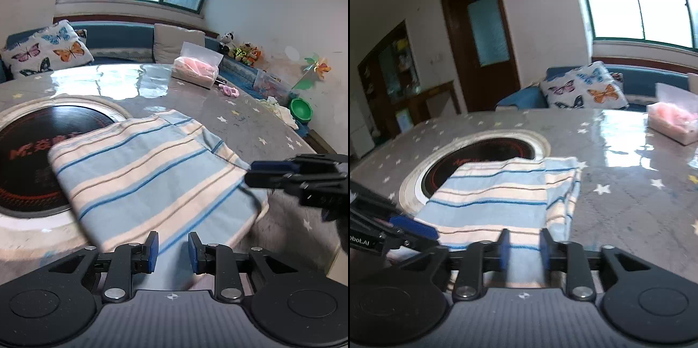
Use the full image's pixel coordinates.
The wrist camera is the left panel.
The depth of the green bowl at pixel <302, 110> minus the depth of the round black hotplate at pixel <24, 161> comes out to 53.2 in.
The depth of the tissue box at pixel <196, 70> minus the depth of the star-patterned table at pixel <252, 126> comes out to 2.8 in.
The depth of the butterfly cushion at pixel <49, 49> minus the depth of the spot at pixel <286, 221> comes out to 29.7 in.
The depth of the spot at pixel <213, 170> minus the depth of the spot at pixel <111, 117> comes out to -3.4 in.
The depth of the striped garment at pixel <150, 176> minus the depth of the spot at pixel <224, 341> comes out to 6.6 in.
